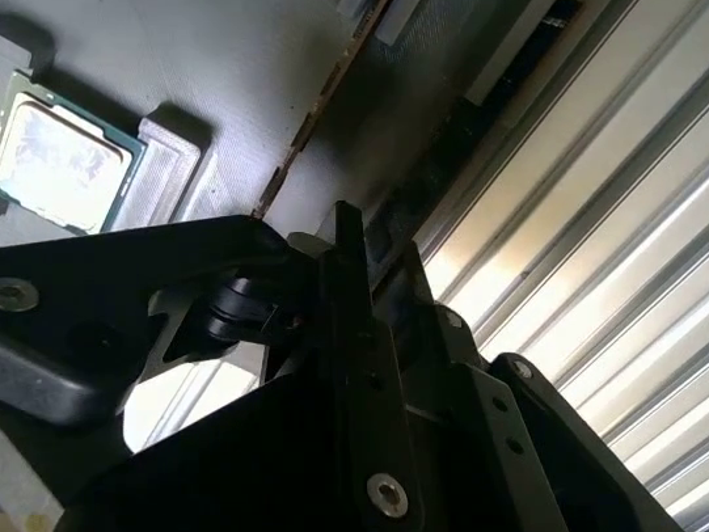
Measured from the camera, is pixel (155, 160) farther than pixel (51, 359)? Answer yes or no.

yes

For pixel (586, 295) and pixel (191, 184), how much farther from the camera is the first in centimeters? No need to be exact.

Pixel (586, 295) sits 3 centimeters further back.

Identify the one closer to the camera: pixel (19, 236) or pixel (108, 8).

Pixel (108, 8) is nearer.

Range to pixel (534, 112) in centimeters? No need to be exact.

About 16 centimeters from the camera.

